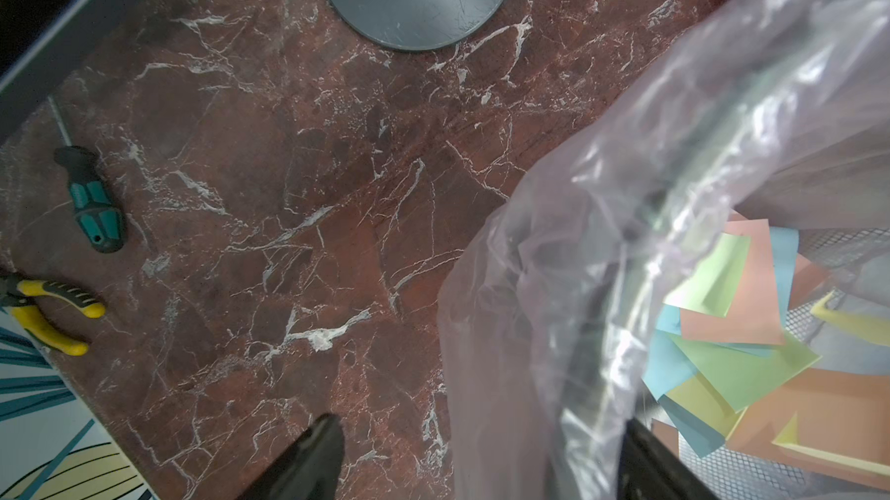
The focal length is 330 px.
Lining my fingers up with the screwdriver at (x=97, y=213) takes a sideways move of 13.9in to the left.
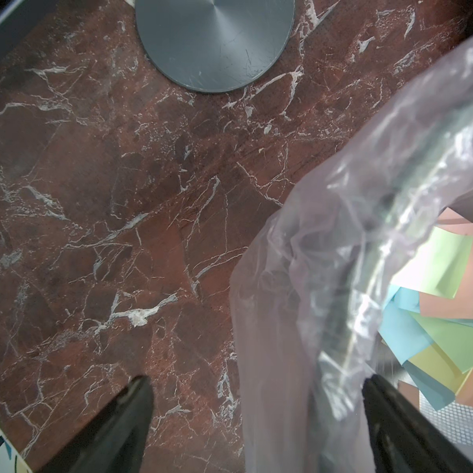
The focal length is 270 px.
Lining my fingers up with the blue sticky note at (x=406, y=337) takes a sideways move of 5.2in to the right.
